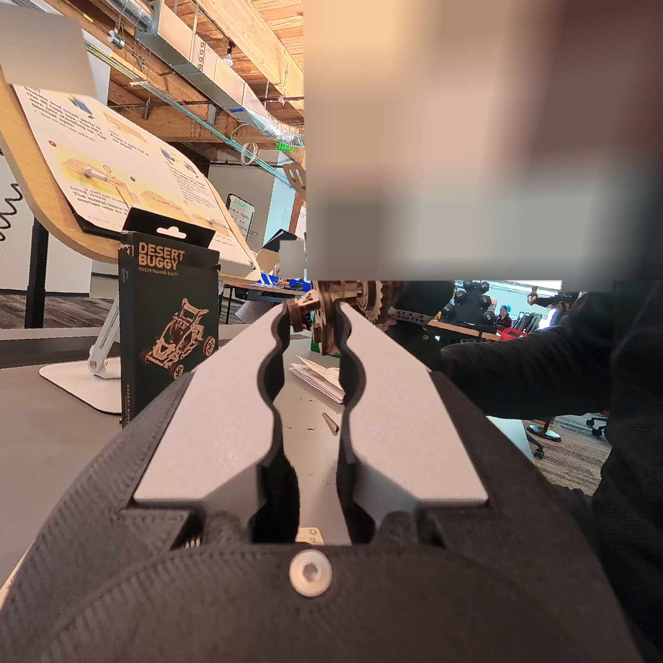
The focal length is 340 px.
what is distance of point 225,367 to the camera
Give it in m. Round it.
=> 0.09 m
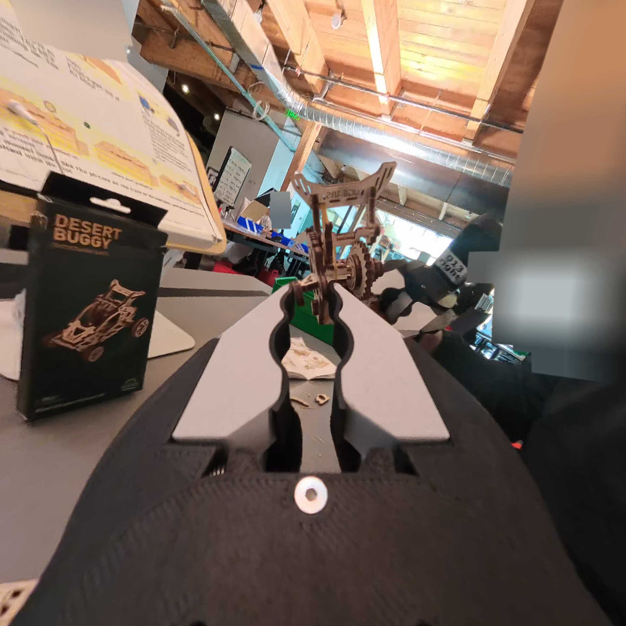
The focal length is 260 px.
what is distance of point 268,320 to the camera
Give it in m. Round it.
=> 0.10 m
